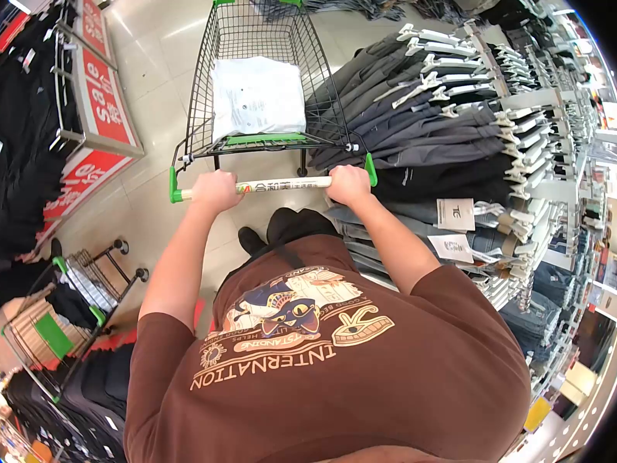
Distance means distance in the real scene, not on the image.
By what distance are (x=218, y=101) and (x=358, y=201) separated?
705 millimetres

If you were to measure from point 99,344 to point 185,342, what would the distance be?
48.67 inches

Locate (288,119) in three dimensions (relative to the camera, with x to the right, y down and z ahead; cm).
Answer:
(-7.8, -47.5, 92.7)

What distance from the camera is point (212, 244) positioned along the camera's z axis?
1314 millimetres

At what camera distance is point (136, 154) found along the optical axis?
3.239 feet

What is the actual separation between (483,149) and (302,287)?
0.446 meters

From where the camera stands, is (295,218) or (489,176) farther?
(295,218)

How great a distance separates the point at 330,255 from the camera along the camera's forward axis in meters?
0.596

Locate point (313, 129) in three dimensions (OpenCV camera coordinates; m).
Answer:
(0.029, -0.461, 1.005)

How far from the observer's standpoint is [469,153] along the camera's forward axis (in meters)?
0.400

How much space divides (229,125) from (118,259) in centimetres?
109.0

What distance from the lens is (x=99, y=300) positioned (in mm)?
706

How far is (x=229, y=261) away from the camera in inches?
52.42

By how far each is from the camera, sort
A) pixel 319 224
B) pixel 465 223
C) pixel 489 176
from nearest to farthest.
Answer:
pixel 489 176
pixel 465 223
pixel 319 224

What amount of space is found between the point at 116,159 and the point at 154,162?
390 millimetres

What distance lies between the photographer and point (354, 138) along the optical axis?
730 mm

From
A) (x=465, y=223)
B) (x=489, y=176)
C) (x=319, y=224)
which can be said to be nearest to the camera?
(x=489, y=176)

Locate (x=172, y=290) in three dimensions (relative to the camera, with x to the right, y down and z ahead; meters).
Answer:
(-0.219, 0.097, 0.331)

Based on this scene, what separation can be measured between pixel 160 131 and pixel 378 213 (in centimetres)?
146.1

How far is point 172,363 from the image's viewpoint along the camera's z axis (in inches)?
9.35

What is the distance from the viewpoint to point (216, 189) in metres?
0.460

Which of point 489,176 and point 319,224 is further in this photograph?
point 319,224
